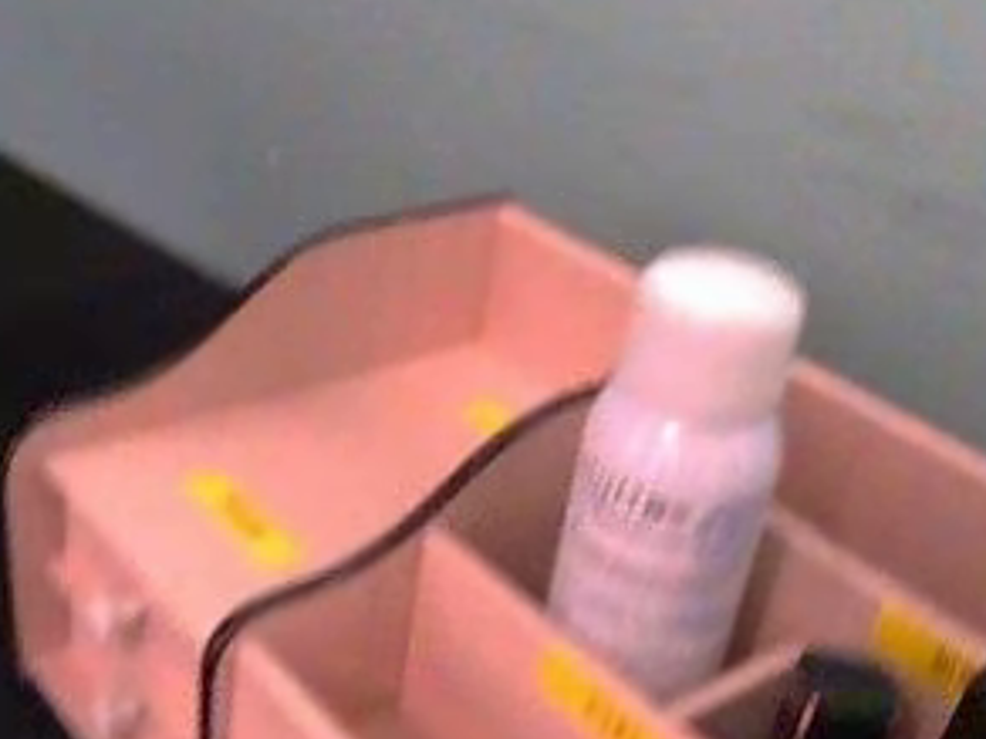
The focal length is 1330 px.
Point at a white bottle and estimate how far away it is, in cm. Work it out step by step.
Location: (683, 443)
Endpoints: (625, 675), (730, 253)
Apparent size = sqrt((730 - 625)**2 + (675 - 253)**2) = 435 px
Real size ~ 10.0 cm
Depth = focal length * real size / apparent size = 1330 * 10.0 / 435 = 30.6 cm
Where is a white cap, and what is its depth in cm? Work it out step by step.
Location: (714, 342)
Endpoints: (690, 421), (735, 255)
Apparent size = sqrt((735 - 690)**2 + (421 - 255)**2) = 172 px
Real size ~ 3.7 cm
Depth = focal length * real size / apparent size = 1330 * 3.7 / 172 = 28.6 cm
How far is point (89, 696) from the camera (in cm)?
42.2
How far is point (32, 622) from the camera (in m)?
0.43
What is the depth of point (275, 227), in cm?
67.7
